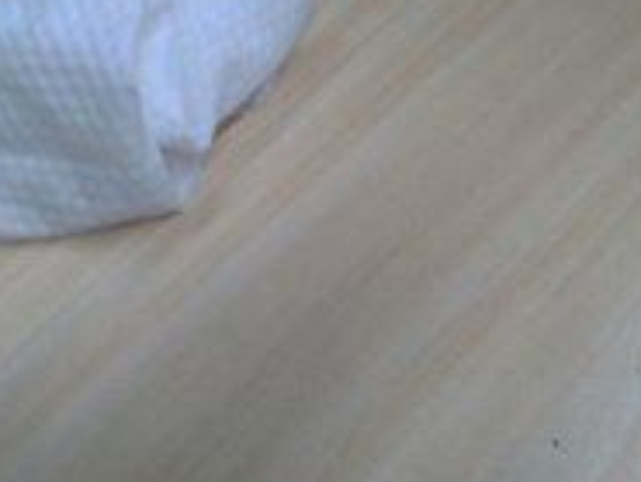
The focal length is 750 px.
* **camera range to the spot at column 576, row 393 (meters):** 0.152
* **camera range to the spot at column 524, row 348 (meters):** 0.156
* **camera range to the spot at column 521, row 130 (meters):** 0.189
* **camera range to the spot at column 216, row 275 (meters):** 0.157
* **camera range to the spot at column 448, row 150 (meters):** 0.183
* **camera range to the spot at column 292, row 338 (meters):** 0.151
* **dist the spot at column 292, row 338 to the spot at column 102, row 414 (meters):** 0.040
